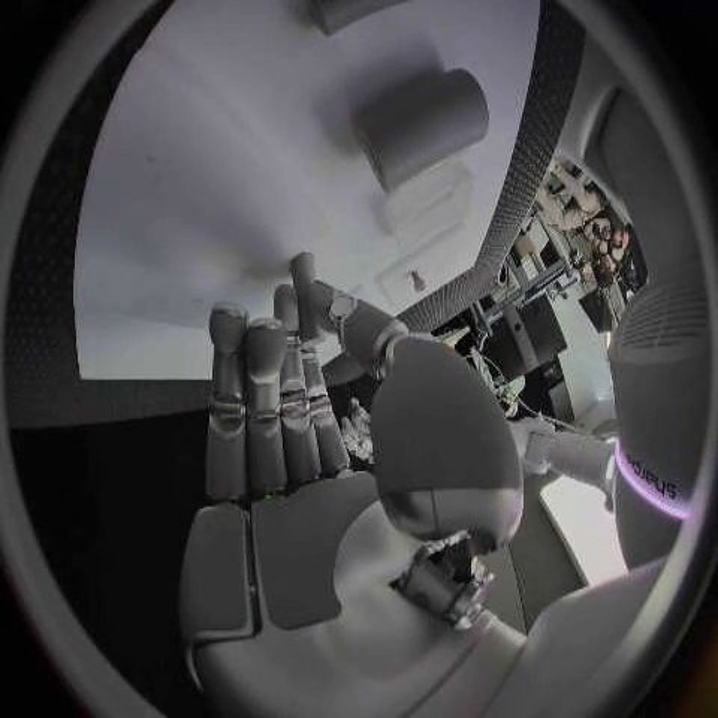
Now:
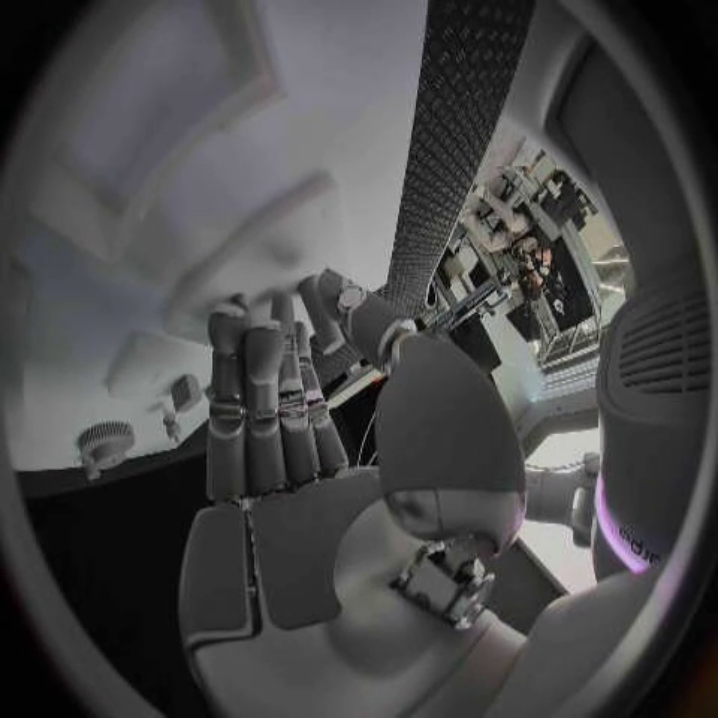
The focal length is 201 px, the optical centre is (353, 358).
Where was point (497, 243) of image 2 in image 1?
[570, 221]
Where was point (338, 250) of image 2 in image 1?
[457, 250]
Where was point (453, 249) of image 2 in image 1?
[525, 227]
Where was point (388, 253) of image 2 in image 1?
[479, 249]
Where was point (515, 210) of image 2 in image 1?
[586, 187]
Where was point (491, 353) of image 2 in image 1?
[557, 337]
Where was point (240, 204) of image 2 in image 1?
[432, 233]
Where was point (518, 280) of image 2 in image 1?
[591, 263]
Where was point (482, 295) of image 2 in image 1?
[552, 276]
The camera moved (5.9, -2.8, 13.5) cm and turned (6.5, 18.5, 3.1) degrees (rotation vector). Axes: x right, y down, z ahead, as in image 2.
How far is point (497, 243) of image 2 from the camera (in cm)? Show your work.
Same point in image 1: (570, 221)
Lens distortion: too large to triangulate
Depth ~ 180.7 cm
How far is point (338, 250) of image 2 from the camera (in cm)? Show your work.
Same point in image 1: (457, 250)
Lens distortion: too large to triangulate
Depth ~ 13.4 cm
